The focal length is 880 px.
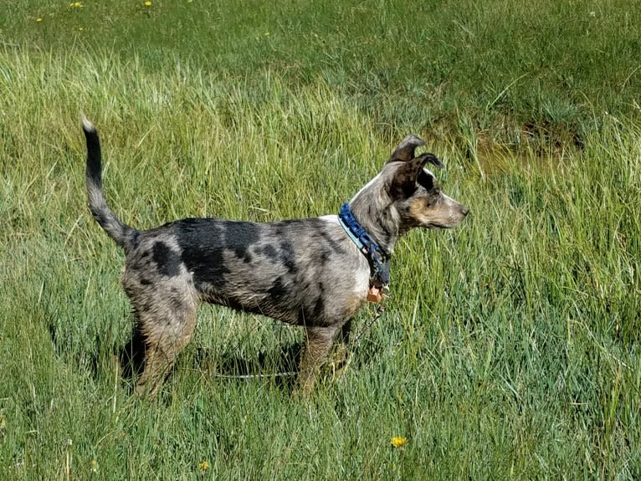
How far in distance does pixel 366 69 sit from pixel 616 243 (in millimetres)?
5229

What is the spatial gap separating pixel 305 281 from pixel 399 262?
1029 mm

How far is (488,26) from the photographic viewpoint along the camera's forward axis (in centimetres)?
1035

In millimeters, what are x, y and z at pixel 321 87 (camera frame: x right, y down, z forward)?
(14, -1665, 9555)

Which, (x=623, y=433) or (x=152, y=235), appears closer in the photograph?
(x=623, y=433)

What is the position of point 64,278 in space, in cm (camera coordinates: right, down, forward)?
(-152, 22, 524)

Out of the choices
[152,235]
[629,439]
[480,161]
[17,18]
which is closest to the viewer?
[629,439]

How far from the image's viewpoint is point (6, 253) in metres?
5.83

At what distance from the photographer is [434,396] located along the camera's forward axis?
13.7 ft

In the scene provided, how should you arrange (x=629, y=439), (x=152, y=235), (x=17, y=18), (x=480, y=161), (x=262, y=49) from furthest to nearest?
1. (x=17, y=18)
2. (x=262, y=49)
3. (x=480, y=161)
4. (x=152, y=235)
5. (x=629, y=439)

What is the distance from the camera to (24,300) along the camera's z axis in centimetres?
480

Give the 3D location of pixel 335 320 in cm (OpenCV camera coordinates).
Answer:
(8, 41, 448)

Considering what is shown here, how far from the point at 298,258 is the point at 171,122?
3.48m

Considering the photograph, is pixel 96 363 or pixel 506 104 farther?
pixel 506 104

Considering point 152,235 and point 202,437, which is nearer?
point 202,437

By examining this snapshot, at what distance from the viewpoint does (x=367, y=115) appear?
8133 millimetres

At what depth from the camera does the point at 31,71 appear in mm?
8883

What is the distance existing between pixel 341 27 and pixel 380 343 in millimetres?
7107

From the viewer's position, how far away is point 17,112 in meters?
7.96

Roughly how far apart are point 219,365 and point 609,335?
206 centimetres

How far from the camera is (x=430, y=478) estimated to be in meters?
3.38

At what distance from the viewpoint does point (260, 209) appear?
6.28 m

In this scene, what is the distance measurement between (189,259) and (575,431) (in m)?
2.00
